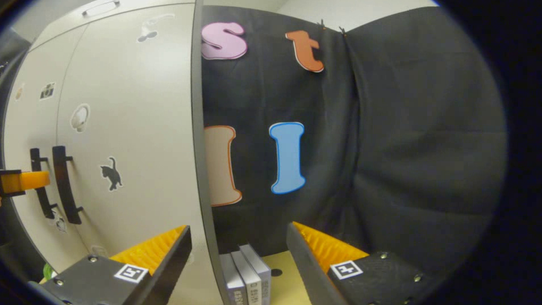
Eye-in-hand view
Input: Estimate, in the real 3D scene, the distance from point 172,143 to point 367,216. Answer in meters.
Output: about 0.868 meters
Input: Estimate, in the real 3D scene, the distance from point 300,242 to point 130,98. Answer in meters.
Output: about 0.286 meters
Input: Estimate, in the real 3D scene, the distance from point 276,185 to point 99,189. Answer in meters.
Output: about 0.567 meters
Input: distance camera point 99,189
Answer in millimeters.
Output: about 174 millimeters
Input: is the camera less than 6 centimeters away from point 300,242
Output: no
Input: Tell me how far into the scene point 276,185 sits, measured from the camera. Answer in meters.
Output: about 0.665 meters
